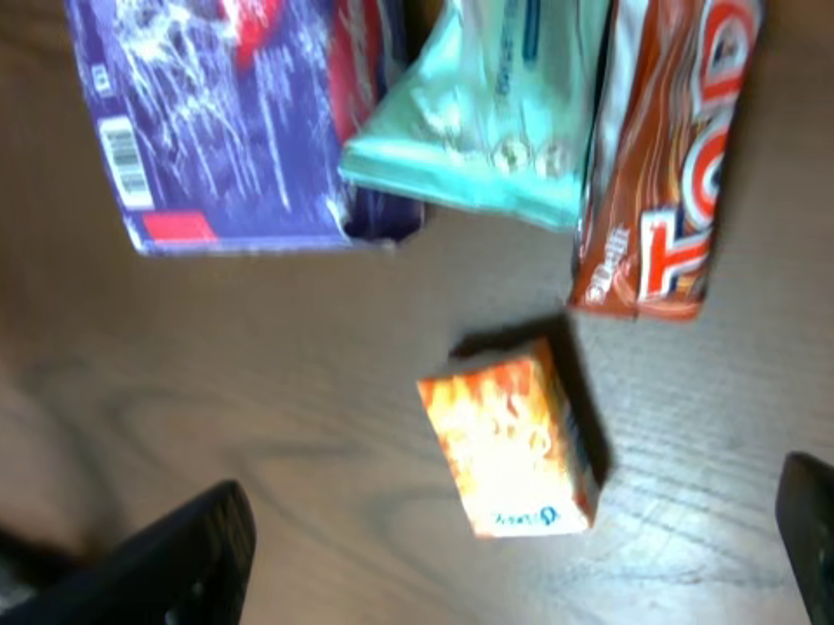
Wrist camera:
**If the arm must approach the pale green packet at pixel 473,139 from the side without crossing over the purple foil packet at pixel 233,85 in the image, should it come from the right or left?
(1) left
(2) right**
(2) right

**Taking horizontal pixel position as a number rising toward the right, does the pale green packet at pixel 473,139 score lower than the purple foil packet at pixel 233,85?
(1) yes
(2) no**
(2) no

